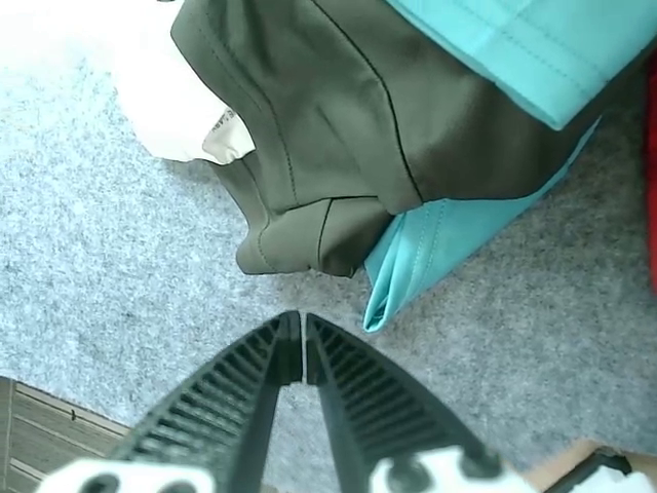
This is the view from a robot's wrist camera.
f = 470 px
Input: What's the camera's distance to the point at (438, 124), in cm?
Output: ~15.1 cm
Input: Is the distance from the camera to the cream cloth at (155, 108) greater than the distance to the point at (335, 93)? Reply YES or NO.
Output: YES
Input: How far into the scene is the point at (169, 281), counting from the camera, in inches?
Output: ~10.2 in
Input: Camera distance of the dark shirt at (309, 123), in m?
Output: ~0.188 m
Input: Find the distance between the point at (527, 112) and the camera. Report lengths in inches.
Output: ~5.5 in
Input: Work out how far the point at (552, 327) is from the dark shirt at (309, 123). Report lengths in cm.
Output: ~13.3 cm
